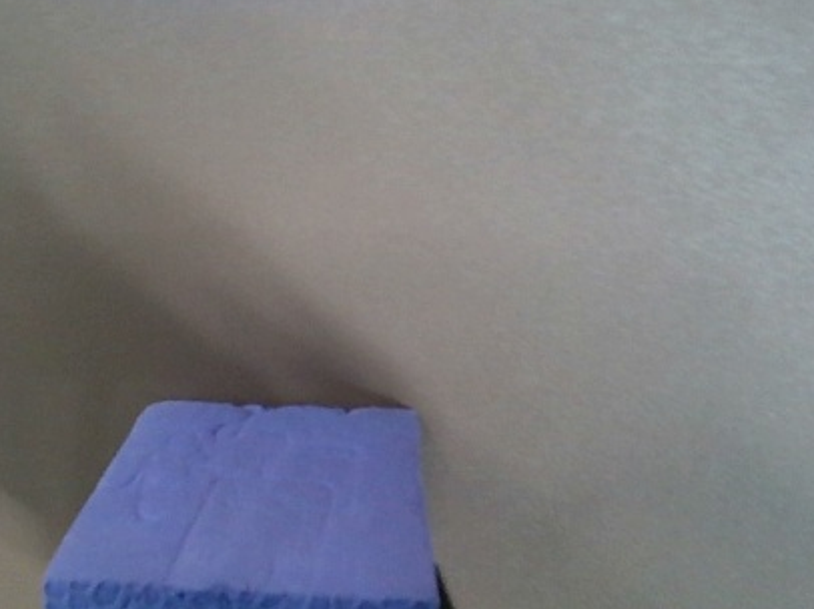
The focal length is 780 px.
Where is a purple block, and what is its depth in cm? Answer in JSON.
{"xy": [245, 591], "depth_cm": 11.4}
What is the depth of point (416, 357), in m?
0.160
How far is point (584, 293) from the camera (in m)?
0.151
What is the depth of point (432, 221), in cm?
14.9
